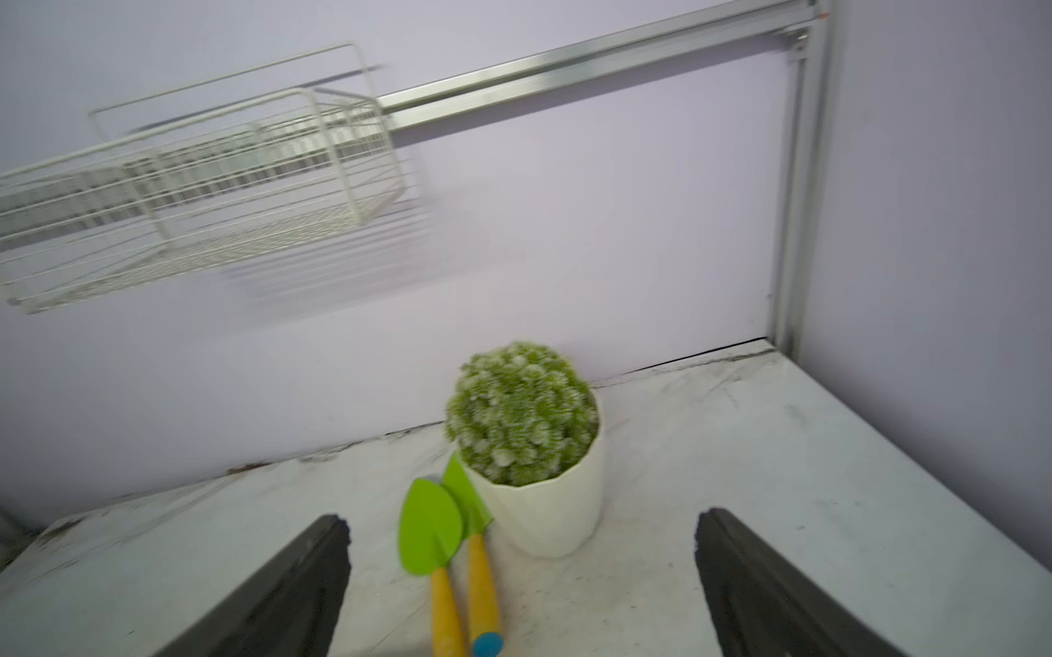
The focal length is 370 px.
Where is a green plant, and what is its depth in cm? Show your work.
Position in the image: (520, 409)
Edge pixels: (498, 348), (540, 480)
Size in pixels = √((540 - 498)² + (480 - 348)²) = 139 px
True size ≈ 11.4 cm
Depth = focal length · true size / size in pixels = 370 · 11.4 / 139 = 30.3 cm
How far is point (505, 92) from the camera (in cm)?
35.9
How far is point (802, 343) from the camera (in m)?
0.517
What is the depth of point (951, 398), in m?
0.346
